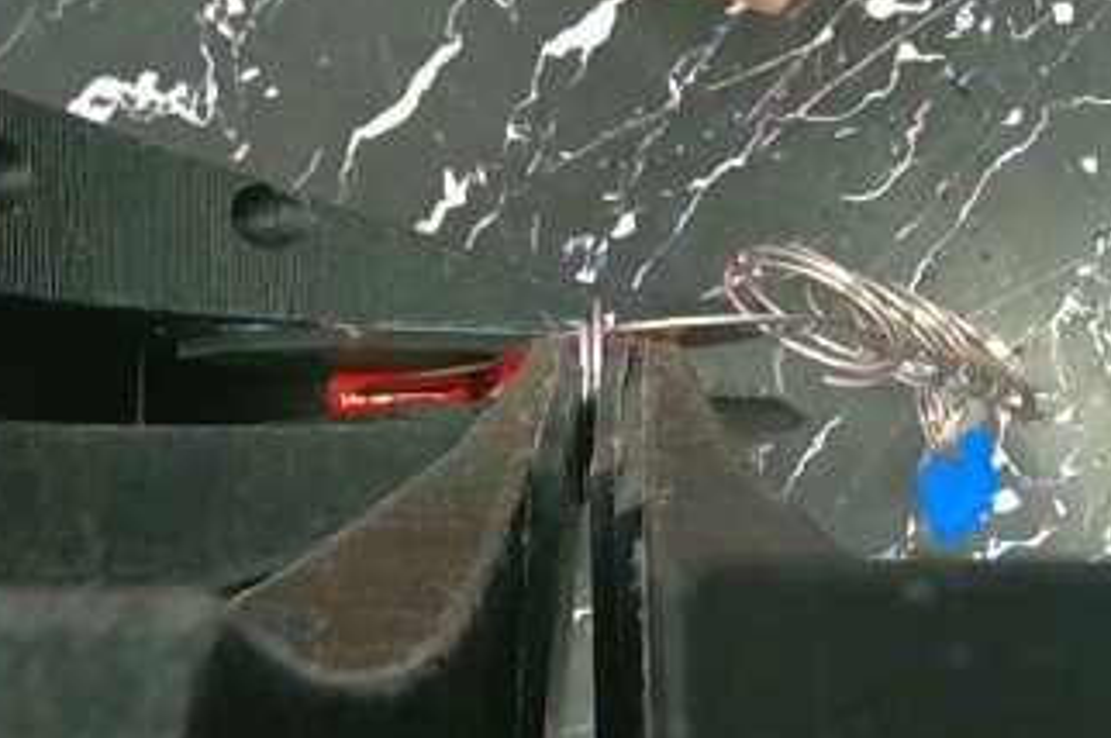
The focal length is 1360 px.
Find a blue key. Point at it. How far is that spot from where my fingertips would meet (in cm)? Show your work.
Where the fingertips would meet: pixel (597, 366), depth ≈ 14.9 cm
Blue key: pixel (954, 487), depth ≈ 40.1 cm
Forward = object depth - fingertip depth = 40.1 - 14.9 = 25.2 cm
Right of the fingertips ≈ 9.1 cm
Down from the fingertips ≈ 6.5 cm
Straight-line distance = √(forward² + right² + down²) = √(25.2² + 9.1² + 6.5²) = 27.6 cm
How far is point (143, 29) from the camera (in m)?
0.508
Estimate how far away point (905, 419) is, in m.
0.412
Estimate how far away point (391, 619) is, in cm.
7.2
